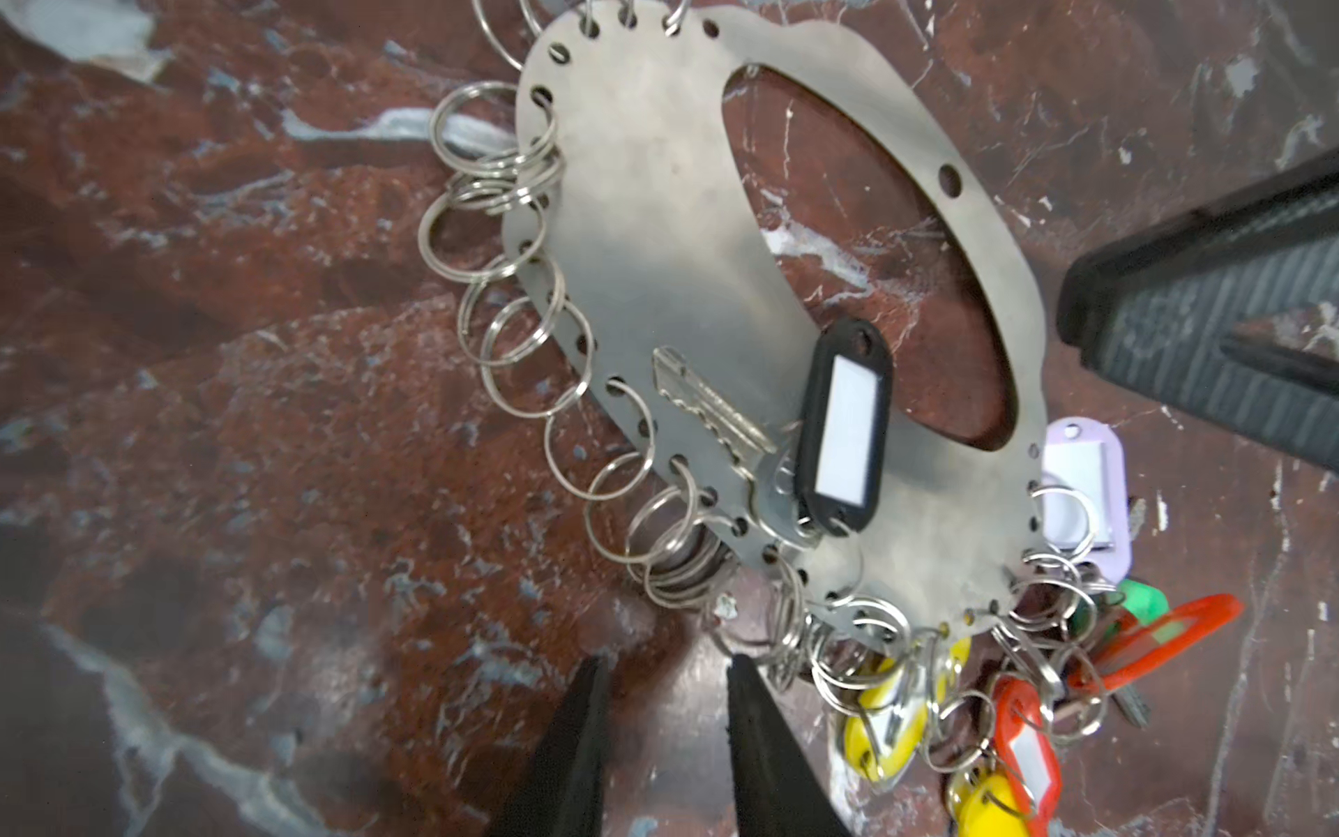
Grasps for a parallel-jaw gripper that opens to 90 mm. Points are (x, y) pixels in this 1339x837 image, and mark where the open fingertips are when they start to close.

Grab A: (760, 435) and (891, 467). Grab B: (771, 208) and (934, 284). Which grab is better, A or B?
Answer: A

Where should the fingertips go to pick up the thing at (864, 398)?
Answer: [[755, 398], [905, 449]]

